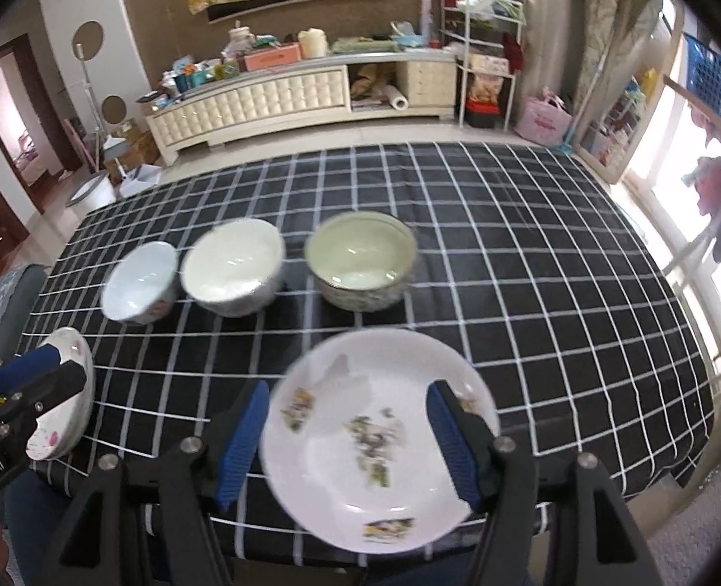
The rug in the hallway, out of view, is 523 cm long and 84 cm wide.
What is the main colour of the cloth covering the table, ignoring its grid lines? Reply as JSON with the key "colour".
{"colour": "black"}
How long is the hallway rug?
523 cm
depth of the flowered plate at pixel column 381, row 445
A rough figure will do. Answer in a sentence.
Its depth is about 217 mm.
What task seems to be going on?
arranging dishes on a table
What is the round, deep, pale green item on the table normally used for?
holding food
